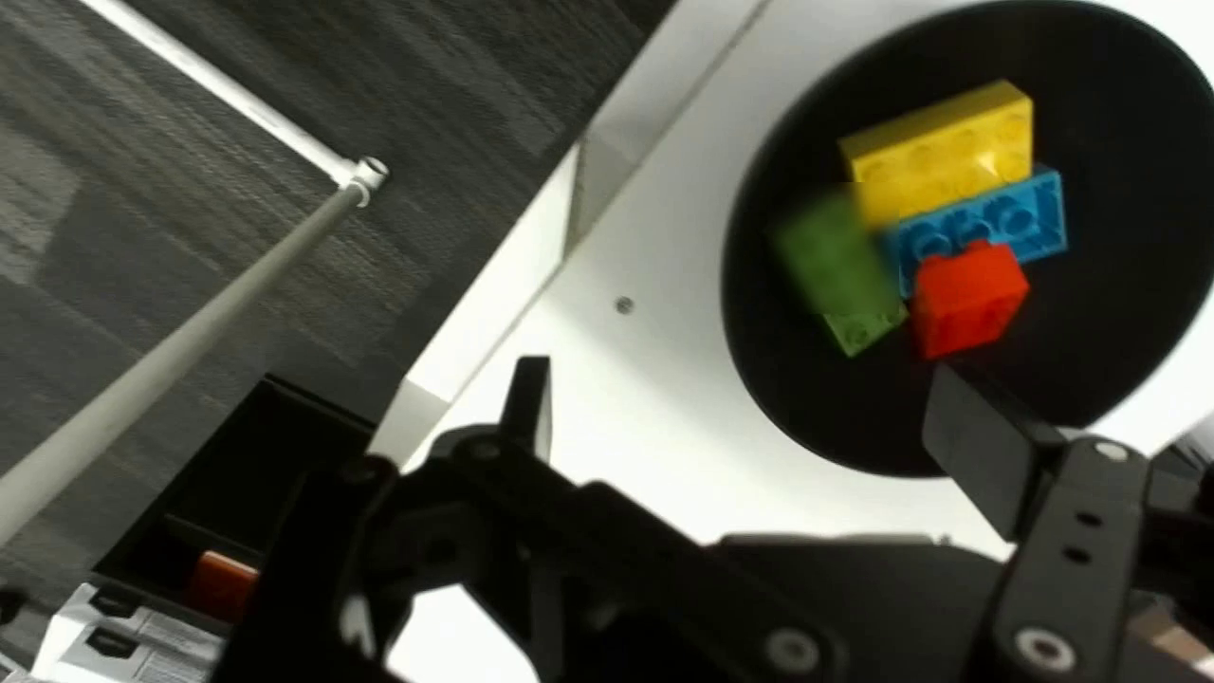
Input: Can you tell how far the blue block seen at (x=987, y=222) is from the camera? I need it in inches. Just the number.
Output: 10.3
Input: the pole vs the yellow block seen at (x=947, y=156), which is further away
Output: pole
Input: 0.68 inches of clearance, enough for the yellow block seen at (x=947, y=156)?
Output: No
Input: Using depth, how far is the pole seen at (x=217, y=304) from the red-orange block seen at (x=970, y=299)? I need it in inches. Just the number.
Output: 28.9
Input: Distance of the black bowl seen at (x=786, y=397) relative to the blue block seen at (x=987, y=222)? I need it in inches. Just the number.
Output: 3.9
